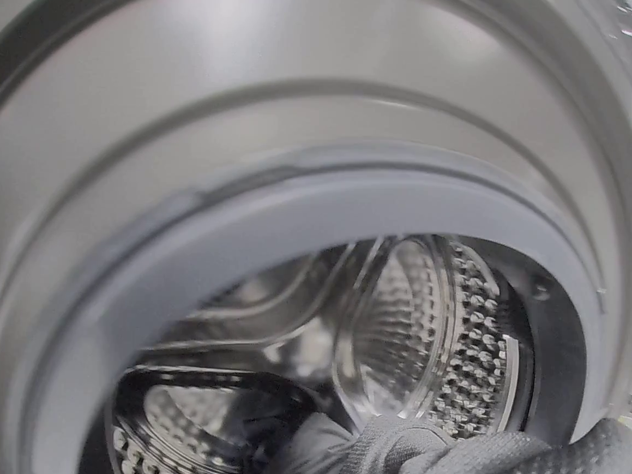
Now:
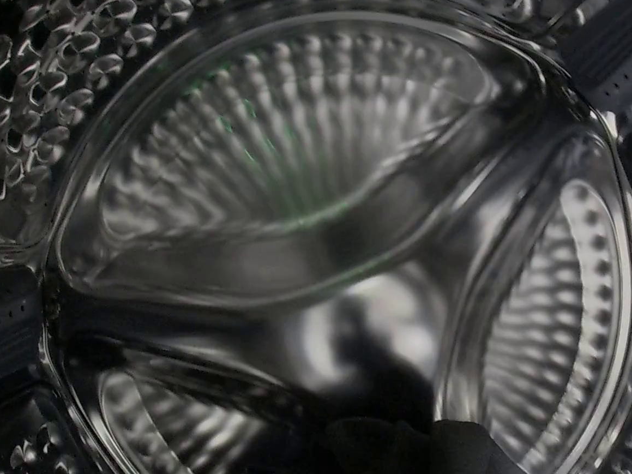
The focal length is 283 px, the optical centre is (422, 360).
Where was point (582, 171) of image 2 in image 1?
[405, 235]
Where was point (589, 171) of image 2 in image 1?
[410, 234]
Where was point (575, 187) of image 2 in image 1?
[400, 246]
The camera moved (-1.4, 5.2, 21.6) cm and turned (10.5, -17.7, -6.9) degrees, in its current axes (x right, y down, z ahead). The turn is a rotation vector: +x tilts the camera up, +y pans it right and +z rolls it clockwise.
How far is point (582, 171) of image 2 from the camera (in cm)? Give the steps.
Match in image 1: (405, 235)
Lens distortion: too large to triangulate
Estimated depth ≈ 18.2 cm
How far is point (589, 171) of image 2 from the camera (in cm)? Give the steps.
Match in image 1: (410, 234)
Lens distortion: too large to triangulate
Estimated depth ≈ 18.4 cm
